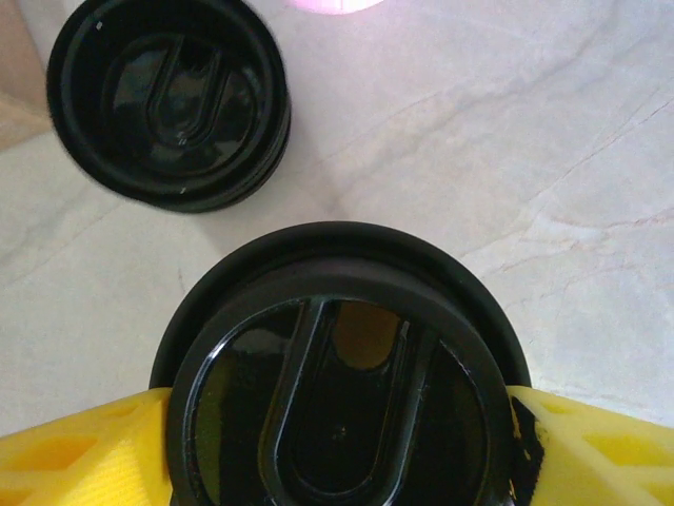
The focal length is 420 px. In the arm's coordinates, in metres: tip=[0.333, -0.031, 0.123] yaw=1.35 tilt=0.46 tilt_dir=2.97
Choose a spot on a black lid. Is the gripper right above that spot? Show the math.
Black lid: pixel (166, 92)
Going straight down, the gripper lands at: (338, 410)
Gap right in the picture ≈ -0.072 m
Gap up in the picture ≈ 0.104 m
Picture right, in the arm's axes = (cos(yaw), sin(yaw)) = (cos(1.35), sin(1.35)) = (0.219, 0.976)
Picture up, in the arm's axes = (-sin(yaw), cos(yaw)) = (-0.976, 0.219)
Move = gap right · picture right + gap up · picture up = -0.072 · (0.219, 0.976) + 0.104 · (-0.976, 0.219) = (-0.117, -0.047) m
Target = tip + move = (0.333, -0.031) + (-0.117, -0.047) = (0.216, -0.078) m
Distance to move = √((-0.117)² + (-0.047)²) = 0.126 m
Lined up (within 0.02 m)? 0.126 ≥ 0.02, so no
